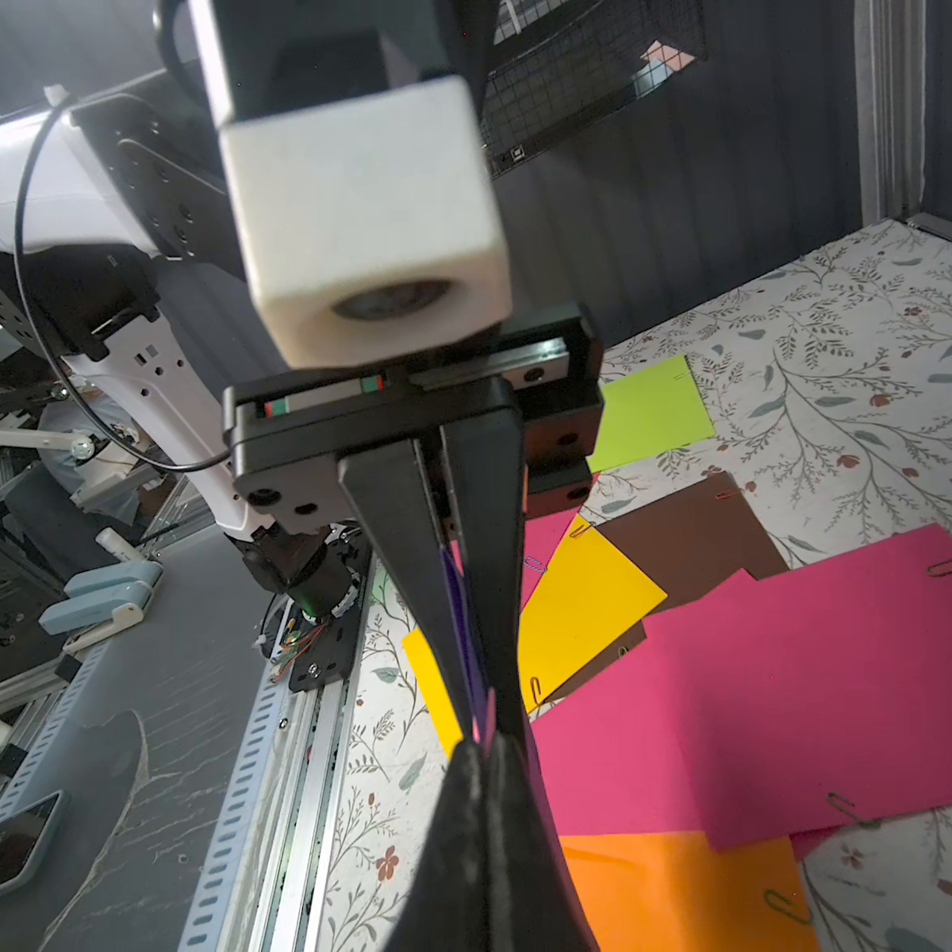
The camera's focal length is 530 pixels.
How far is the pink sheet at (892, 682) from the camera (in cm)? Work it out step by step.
True span ≈ 15.3 cm
Edge pixels: (863, 548), (920, 810)
Span in pixels = √((920 - 863)² + (810 - 548)²) = 268 px
Distance = focal length × true span / span in pixels = 530 × 15.3 / 268 = 30.3 cm
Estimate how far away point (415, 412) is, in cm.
13.0
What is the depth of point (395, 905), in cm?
35.4
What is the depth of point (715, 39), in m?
0.591
